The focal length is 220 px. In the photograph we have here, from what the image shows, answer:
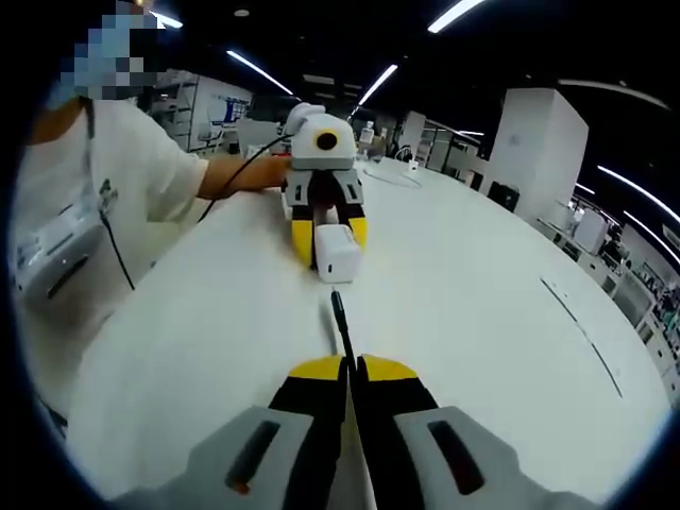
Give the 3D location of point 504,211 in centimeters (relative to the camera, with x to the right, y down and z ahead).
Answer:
(76.2, -23.7, 92.0)

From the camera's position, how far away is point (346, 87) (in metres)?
4.821

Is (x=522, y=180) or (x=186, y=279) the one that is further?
(x=522, y=180)

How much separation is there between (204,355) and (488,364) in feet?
0.690

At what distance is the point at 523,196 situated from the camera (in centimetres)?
214.5

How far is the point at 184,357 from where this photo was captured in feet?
0.331

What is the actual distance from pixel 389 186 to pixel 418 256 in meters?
0.415

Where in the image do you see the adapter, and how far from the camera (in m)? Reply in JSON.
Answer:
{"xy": [337, 255], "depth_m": 0.186}

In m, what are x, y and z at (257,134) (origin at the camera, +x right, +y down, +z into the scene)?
(-0.627, -0.833, 1.236)

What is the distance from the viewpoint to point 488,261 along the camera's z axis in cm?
32.7

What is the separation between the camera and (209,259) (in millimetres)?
187

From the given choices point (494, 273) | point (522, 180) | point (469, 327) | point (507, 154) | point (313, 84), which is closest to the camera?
point (469, 327)

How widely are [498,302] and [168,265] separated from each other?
365 millimetres

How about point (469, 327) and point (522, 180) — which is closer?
point (469, 327)

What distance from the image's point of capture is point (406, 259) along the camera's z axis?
27.0cm

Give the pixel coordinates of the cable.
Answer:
(341,319)

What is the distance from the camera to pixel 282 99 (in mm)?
5020

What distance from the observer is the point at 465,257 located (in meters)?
0.318
